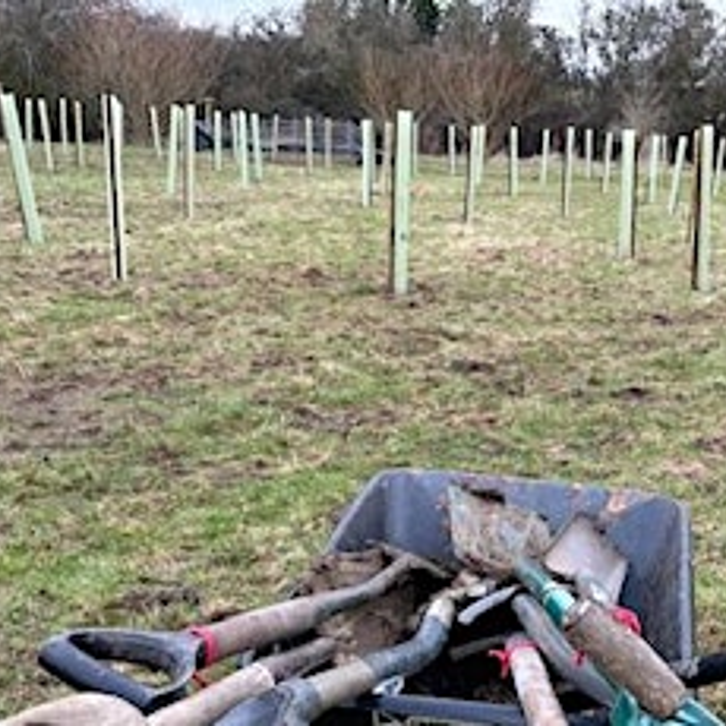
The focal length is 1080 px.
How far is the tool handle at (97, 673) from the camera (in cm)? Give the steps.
Edge pixels: (36, 654), (199, 664)
True size: about 20.5 cm
Apparent size = sqrt((199 - 36)^2 + (664 - 654)^2) = 163 px
Depth = focal length * true size / apparent size = 1080 * 20.5 / 163 = 135.8 cm
